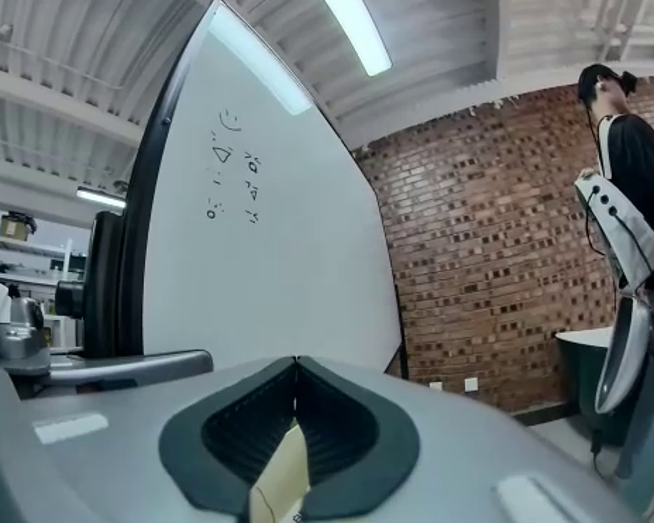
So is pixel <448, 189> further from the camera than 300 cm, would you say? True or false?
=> False
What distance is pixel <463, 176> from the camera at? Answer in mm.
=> 1249 mm
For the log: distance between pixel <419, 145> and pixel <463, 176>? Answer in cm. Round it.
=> 39 cm
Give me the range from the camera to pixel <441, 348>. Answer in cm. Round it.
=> 121 cm
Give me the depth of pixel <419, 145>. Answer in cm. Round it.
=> 140 cm
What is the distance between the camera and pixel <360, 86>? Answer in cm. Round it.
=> 142 cm
